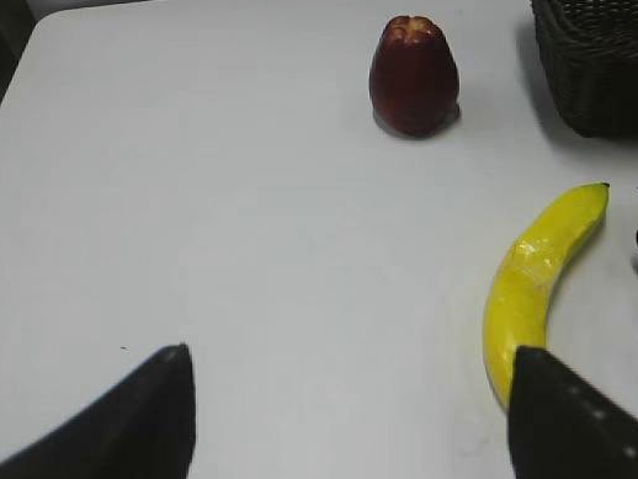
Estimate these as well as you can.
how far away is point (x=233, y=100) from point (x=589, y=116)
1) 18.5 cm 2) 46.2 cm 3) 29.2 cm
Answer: 3
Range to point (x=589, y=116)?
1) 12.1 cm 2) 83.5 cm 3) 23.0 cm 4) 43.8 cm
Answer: 4
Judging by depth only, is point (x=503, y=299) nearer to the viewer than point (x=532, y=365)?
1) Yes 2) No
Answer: 2
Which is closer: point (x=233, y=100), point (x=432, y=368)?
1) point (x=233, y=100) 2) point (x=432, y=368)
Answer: 2
